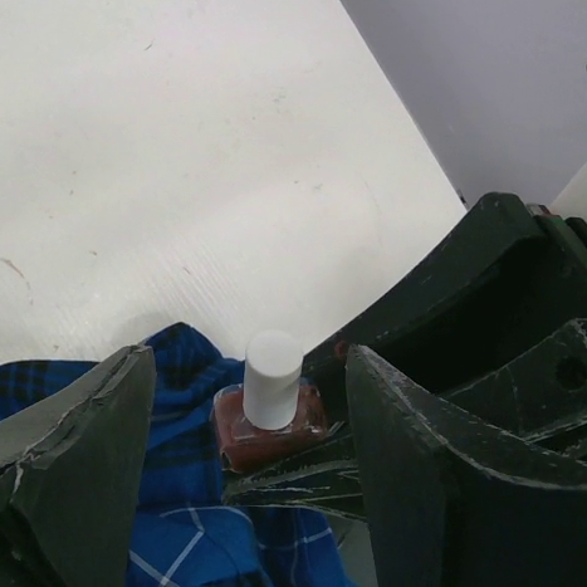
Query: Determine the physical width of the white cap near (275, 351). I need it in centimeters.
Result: 1.4 centimeters
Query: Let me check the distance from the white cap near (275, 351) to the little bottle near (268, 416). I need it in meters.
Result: 0.024 meters
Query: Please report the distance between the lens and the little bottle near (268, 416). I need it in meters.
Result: 0.158 meters
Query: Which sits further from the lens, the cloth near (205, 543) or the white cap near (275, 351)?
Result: the cloth
